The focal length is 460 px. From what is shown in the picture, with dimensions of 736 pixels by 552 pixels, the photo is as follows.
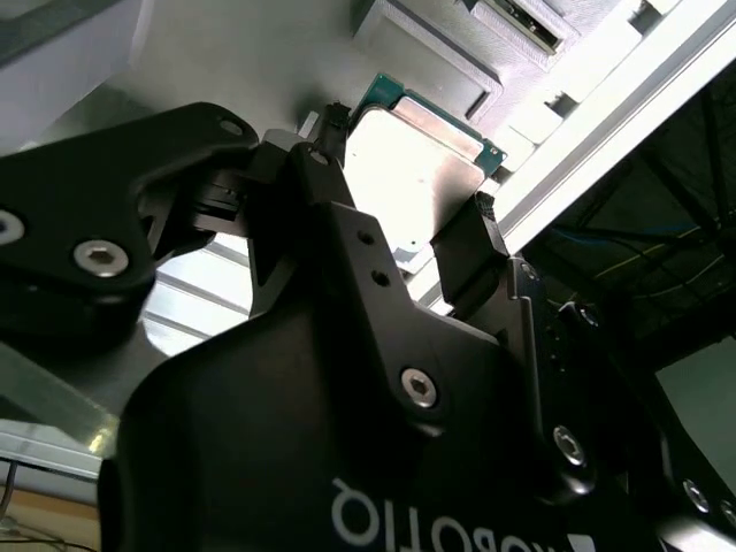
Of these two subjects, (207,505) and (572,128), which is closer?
(207,505)

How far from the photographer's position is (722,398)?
3.562ft

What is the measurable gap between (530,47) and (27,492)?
1.095 metres

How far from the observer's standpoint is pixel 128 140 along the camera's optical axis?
8.5cm

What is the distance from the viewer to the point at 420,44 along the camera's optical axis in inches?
6.50

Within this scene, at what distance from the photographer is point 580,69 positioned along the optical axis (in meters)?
0.184

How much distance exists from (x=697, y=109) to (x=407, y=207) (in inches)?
45.34

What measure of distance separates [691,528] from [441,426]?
0.188ft

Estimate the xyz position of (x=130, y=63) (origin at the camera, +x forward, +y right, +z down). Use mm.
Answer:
(178, -93, -83)

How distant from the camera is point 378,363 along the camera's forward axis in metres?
0.068

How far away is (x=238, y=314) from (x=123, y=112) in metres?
0.134

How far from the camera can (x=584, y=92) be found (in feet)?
0.624

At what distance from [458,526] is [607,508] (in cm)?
3.5

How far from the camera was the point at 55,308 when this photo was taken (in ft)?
0.195

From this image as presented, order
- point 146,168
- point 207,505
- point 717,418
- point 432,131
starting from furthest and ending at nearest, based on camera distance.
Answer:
point 717,418, point 432,131, point 146,168, point 207,505

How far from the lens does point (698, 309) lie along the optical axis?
1.317m

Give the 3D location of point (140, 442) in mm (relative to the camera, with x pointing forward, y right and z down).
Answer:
(55, -27, 20)

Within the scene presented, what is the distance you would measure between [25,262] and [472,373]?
0.074m

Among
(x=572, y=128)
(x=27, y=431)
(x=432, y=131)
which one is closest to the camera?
(x=432, y=131)

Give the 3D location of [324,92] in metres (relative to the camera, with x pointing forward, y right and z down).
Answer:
(0.188, -0.017, -0.075)

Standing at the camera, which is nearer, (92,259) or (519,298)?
(92,259)

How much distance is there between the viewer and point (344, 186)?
4.25 inches

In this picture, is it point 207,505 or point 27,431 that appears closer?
point 207,505
